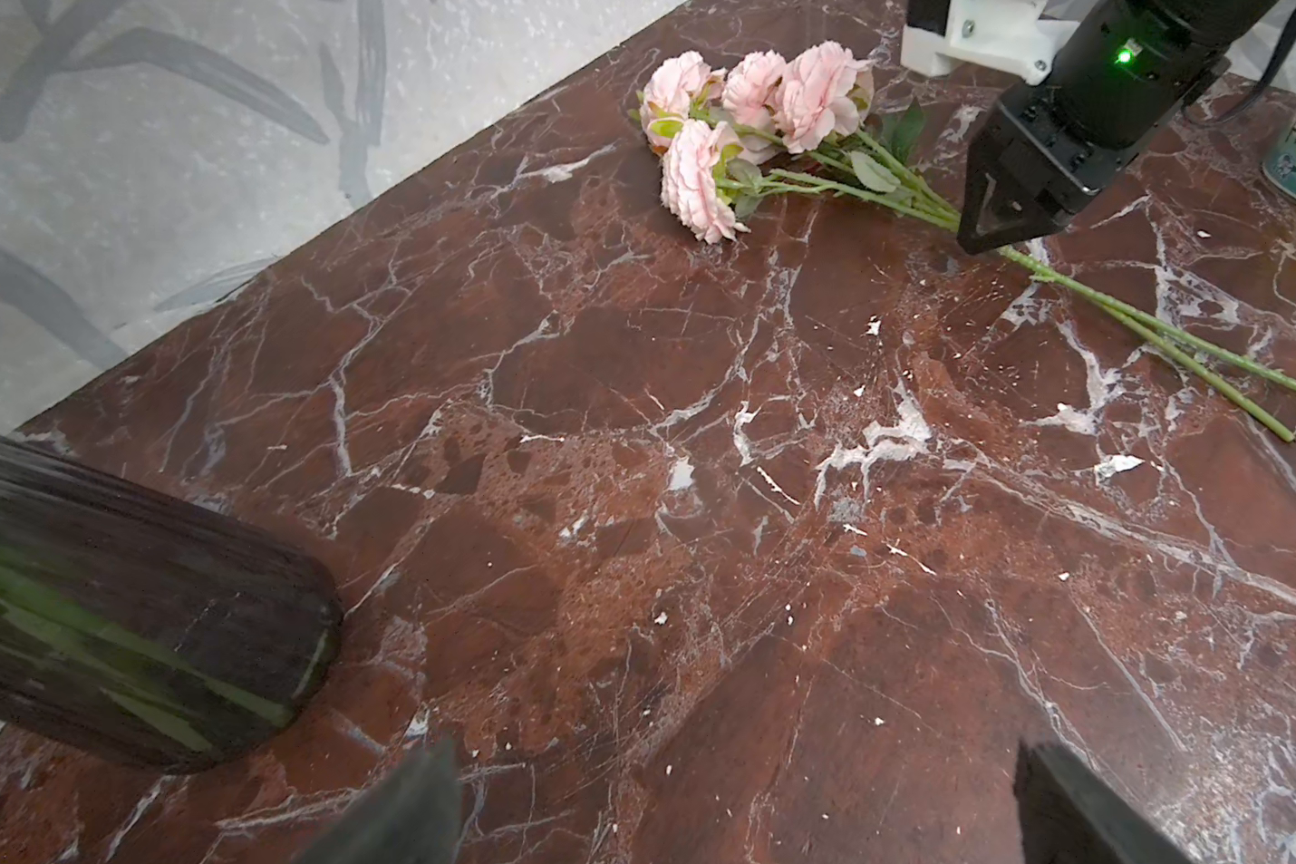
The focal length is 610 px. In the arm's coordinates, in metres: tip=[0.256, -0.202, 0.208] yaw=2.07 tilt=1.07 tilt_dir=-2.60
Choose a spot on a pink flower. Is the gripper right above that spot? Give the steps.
Pink flower: pixel (701, 150)
Spot straight below the gripper: (771, 842)
Error right in the image ≈ -0.033 m
Error up in the image ≈ 0.364 m
Image right, in the arm's axes = (cos(yaw), sin(yaw)) = (cos(2.07), sin(2.07)) = (-0.479, 0.878)
Image up, in the arm's axes = (-sin(yaw), cos(yaw)) = (-0.878, -0.479)
Move = error right × image right + error up × image up = -0.033 × (-0.479, 0.878) + 0.364 × (-0.878, -0.479) = (-0.304, -0.203) m
New position = tip + move = (0.256, -0.202) + (-0.304, -0.203) = (-0.048, -0.405) m
Length of the move = √((-0.304)² + (-0.203)²) = 0.366 m
Lined up (within 0.02 m)? 0.366 ≥ 0.02, so no
